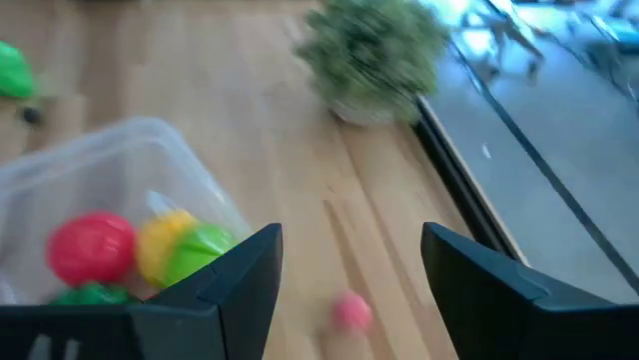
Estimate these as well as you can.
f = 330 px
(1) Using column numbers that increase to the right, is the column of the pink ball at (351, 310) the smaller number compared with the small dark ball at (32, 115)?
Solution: no
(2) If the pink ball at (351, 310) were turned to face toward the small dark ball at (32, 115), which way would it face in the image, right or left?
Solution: left
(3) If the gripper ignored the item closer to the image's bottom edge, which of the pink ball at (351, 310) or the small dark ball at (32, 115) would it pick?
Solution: the small dark ball
